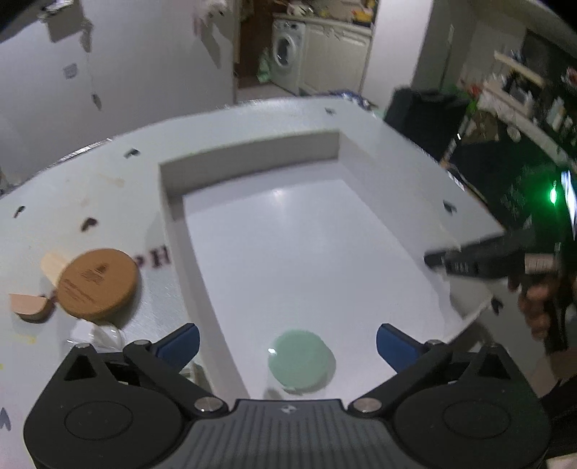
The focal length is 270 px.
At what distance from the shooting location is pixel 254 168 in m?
0.362

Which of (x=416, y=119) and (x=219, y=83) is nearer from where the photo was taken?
(x=416, y=119)

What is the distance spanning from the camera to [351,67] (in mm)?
1611

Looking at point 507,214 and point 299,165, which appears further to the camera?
point 507,214

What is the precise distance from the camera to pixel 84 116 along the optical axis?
724 mm

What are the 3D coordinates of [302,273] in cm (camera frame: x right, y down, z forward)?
(1.5, 1.0, 27.5)

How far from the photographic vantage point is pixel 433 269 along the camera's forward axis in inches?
11.44

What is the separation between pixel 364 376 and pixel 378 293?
3.50 inches

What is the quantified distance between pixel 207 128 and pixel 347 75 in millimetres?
1848

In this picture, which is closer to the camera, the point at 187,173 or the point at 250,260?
the point at 250,260

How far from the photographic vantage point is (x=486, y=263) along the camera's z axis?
168 millimetres

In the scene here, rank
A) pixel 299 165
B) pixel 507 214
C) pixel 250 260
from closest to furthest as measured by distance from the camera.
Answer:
pixel 250 260, pixel 299 165, pixel 507 214

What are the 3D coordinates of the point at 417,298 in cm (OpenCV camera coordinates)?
(14.1, 3.8, 26.8)

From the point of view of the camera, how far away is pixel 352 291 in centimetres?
26.6

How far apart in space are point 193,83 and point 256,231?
98.0 centimetres

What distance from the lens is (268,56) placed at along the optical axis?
2.440 m

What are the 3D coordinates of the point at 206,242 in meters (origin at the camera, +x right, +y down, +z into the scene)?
(-0.090, -0.023, 0.288)

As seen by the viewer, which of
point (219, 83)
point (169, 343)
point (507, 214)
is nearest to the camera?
point (169, 343)

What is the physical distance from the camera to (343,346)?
23.2 centimetres

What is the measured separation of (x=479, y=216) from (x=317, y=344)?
1.216ft

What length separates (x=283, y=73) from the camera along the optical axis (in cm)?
236.7

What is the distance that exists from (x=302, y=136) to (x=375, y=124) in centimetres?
26.8

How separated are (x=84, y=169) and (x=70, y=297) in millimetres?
305
